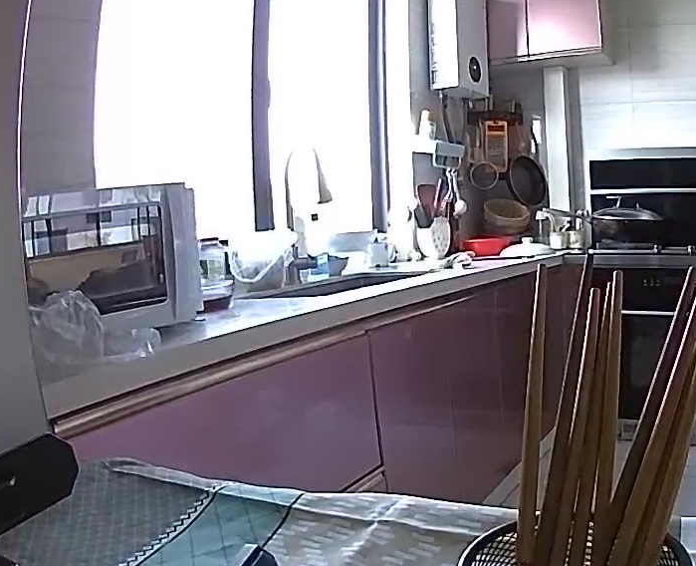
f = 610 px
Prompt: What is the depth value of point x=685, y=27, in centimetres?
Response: about 241.9 centimetres

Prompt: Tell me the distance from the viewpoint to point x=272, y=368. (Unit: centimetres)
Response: about 104.2 centimetres

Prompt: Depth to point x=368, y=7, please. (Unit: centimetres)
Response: about 250.4 centimetres

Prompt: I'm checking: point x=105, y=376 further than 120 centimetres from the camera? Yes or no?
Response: no

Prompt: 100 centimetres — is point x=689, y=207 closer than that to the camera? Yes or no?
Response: no

